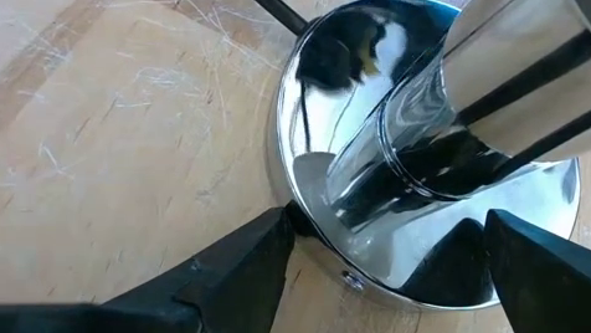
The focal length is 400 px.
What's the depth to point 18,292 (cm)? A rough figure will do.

9 cm

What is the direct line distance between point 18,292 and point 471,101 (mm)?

95 mm

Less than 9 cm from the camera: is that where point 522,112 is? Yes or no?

yes

